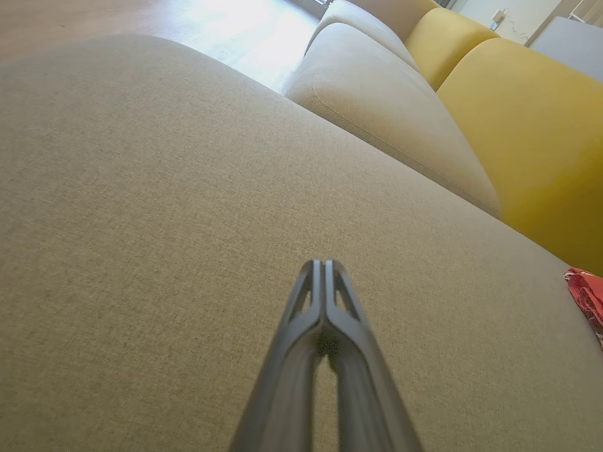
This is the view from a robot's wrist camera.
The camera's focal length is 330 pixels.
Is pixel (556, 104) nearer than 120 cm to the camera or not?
yes

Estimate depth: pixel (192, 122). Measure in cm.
30.8 cm

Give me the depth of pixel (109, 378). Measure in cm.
15.3 cm

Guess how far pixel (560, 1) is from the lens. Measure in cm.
151.0 cm

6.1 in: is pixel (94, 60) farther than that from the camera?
yes

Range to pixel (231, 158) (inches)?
11.5 in

